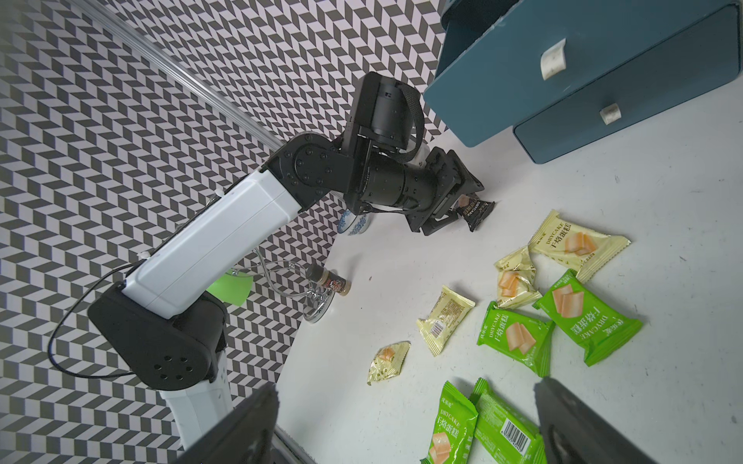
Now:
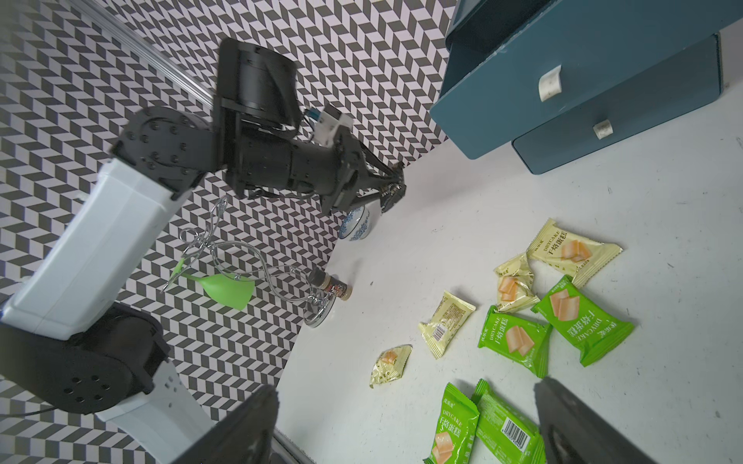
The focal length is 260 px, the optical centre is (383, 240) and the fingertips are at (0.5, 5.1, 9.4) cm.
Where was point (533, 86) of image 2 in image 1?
[535, 62]
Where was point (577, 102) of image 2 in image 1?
[583, 82]
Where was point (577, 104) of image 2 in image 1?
[583, 83]
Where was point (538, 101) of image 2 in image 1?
[540, 79]
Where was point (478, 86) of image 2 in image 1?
[475, 65]
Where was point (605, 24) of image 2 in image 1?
out of view
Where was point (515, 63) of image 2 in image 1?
[515, 38]
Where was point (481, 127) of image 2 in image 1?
[480, 110]
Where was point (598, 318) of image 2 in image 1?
[604, 315]
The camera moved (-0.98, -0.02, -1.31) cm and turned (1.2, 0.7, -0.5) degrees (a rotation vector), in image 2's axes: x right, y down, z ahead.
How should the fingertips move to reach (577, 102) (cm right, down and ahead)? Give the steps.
Match in image 1: (583, 82)
Lens distortion: small, but non-square pixels can throw off triangulation
Depth: about 19.9 cm
Right of the camera: about 14.8 cm
Down from the camera: about -9.9 cm
Offset = (right, down, depth) - fingertips = (14.8, -9.9, 19.9) - (0.5, 5.1, 9.4) = (14.3, -15.0, 10.5) cm
Would the fingertips close on that exact spot? no
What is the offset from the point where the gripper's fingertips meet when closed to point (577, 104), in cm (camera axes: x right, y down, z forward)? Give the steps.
Match in image 1: (583, 83)
Lens distortion: small, but non-square pixels can throw off triangulation
Depth: about 20.0 cm
Right of the camera: about 14.9 cm
Down from the camera: about -9.8 cm
Offset = (right, down, depth) - fingertips = (14.9, -9.8, 20.0) - (0.5, 5.1, 9.4) = (14.4, -14.9, 10.6) cm
Would the fingertips close on that exact spot? no
